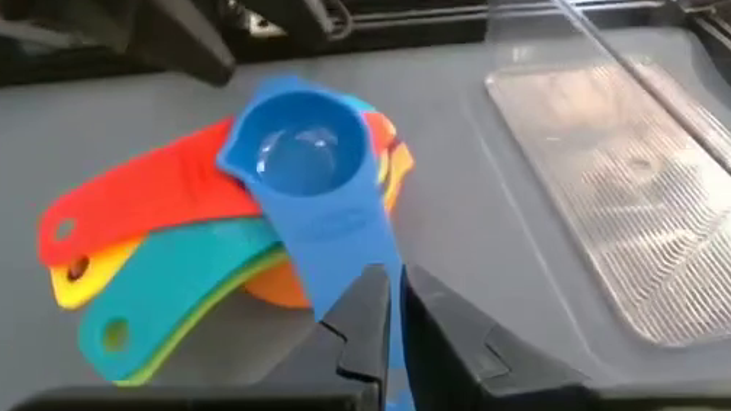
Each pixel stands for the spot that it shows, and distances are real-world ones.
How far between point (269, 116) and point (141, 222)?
0.062 meters

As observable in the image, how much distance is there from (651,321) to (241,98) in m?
0.265

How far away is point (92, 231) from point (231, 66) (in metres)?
0.077

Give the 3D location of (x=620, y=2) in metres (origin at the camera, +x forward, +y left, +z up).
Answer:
(0.356, -0.191, 0.153)

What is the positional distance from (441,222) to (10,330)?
0.695 ft

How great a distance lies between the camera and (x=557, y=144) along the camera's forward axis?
0.944 ft

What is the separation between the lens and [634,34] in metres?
0.354

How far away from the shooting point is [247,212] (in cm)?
16.4

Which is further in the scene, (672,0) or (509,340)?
(672,0)

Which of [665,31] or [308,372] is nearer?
[308,372]

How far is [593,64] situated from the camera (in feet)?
1.107

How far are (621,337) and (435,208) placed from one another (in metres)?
0.107

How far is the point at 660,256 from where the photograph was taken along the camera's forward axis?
0.770 feet

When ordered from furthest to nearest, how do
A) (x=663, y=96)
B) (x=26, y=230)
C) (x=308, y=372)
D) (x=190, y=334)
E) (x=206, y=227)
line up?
1. (x=663, y=96)
2. (x=26, y=230)
3. (x=190, y=334)
4. (x=206, y=227)
5. (x=308, y=372)

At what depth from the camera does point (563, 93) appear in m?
0.318

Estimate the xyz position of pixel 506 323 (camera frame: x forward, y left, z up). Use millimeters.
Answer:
(214, -64, -53)

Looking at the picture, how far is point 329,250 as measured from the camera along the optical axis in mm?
157

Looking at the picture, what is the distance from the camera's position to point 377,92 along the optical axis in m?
0.322

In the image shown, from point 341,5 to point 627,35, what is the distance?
0.214 metres

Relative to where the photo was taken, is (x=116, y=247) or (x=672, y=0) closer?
(x=116, y=247)

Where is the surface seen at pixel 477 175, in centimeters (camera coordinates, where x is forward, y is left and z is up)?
(27.4, -6.5, 1.8)

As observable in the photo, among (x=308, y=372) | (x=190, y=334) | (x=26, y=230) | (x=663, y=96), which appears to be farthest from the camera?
(x=663, y=96)

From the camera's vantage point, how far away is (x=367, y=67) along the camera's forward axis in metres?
0.340
